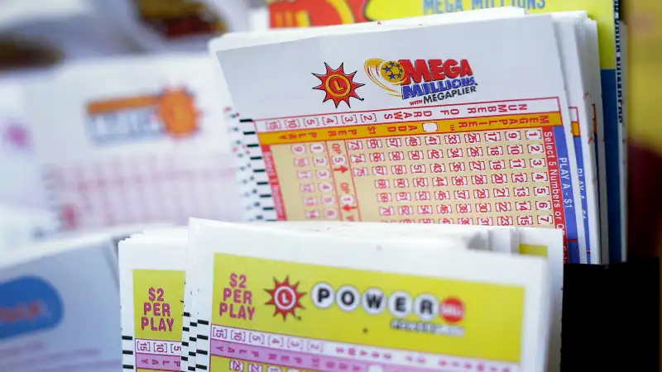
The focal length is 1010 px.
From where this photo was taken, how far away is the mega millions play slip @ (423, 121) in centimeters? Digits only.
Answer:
25.2
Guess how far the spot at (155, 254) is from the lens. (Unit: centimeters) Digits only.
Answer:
25.2
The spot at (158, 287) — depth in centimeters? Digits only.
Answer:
25.3
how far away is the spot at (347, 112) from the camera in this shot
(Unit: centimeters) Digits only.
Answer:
25.7
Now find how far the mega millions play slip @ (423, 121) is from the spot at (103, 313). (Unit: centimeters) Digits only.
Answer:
10.9
